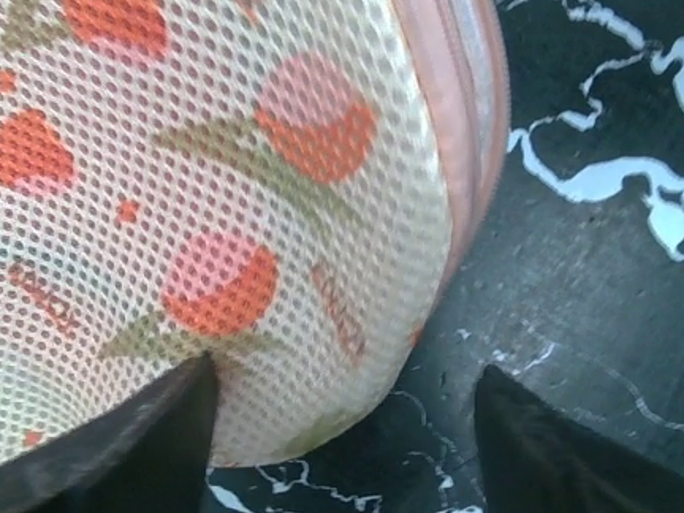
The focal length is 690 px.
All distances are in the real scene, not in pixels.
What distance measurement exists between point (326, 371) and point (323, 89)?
57 millimetres

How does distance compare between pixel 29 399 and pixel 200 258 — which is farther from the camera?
pixel 29 399

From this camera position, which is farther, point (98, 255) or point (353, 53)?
point (98, 255)

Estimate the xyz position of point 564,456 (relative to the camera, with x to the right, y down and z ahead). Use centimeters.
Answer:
(2.9, 2.6, 8.8)

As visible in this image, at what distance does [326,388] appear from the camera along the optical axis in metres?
0.14

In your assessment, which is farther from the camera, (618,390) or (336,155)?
(618,390)

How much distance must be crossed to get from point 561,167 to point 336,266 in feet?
0.38

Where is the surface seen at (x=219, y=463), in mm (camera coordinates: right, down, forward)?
(-29, 49, 162)

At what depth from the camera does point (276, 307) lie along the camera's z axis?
0.14 m

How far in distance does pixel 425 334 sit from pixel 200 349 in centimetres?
9.1

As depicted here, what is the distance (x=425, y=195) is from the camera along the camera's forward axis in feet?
0.40

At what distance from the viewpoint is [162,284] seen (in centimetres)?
14.7

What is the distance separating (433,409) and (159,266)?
0.357 feet

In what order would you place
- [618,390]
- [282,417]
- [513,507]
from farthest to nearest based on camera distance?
[618,390]
[282,417]
[513,507]

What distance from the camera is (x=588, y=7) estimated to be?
0.720 feet

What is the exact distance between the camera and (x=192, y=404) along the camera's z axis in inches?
4.80

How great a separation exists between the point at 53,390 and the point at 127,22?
0.09 meters

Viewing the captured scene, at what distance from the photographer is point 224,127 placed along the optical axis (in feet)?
0.43

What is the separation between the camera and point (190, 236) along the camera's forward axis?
0.14 meters

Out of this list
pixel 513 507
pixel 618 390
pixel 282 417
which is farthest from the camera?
pixel 618 390

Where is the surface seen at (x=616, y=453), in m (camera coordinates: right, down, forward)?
(0.038, 0.027, 0.093)

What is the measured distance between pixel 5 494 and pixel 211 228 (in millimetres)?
74

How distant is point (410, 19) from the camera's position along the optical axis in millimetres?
112
